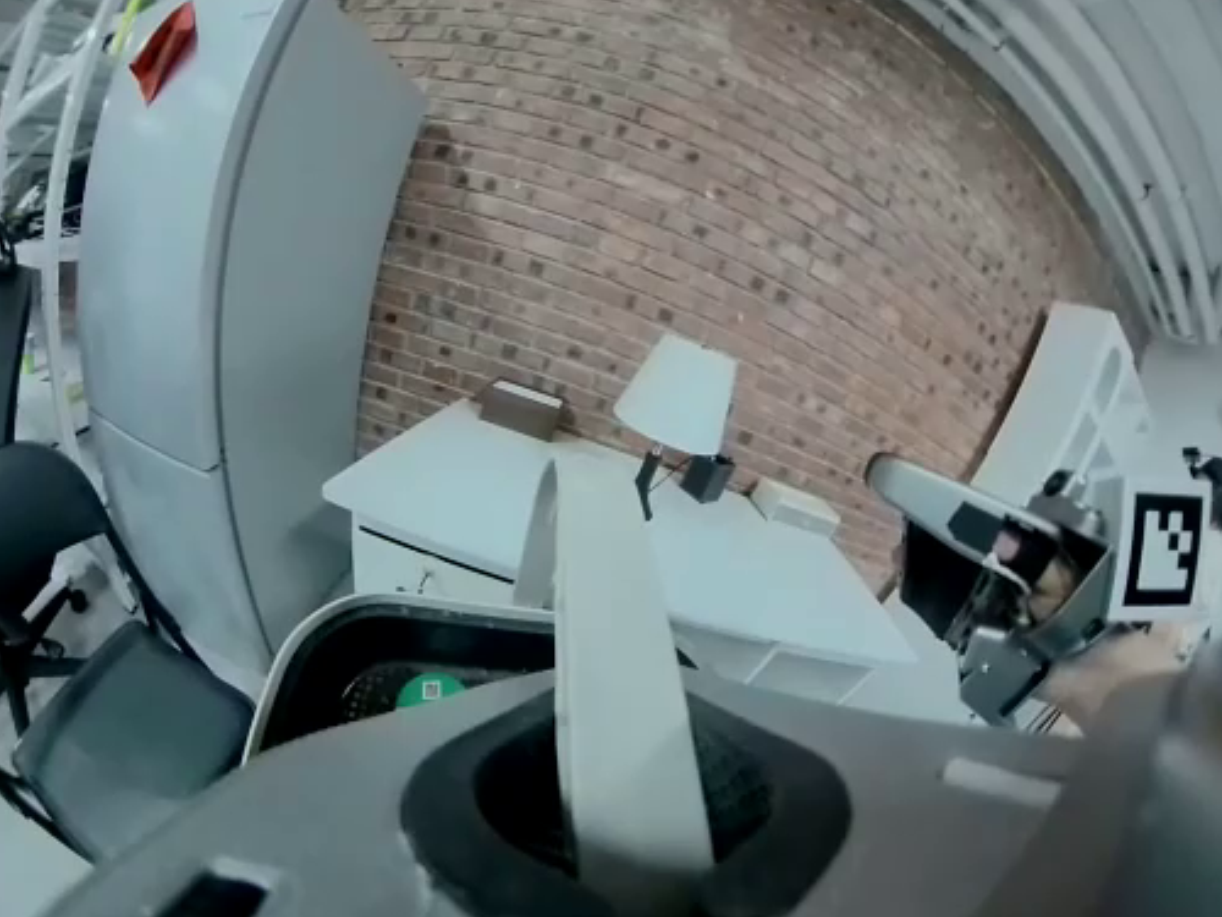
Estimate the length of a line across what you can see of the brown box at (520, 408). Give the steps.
True size ≈ 20.9 cm
Opposite edges: (480, 395), (557, 421)
Apparent size = √((557 − 480)² + (421 − 395)²) = 81 px
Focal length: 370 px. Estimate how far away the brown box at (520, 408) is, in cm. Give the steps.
Depth = focal length × true size ÷ apparent size = 370 × 20.9 ÷ 81 = 95.5 cm
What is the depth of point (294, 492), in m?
0.767
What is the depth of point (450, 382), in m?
1.012
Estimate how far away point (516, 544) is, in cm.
57.4
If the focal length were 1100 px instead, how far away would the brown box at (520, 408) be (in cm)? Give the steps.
Depth = focal length × true size ÷ apparent size = 1100 × 20.9 ÷ 81 = 283.8 cm
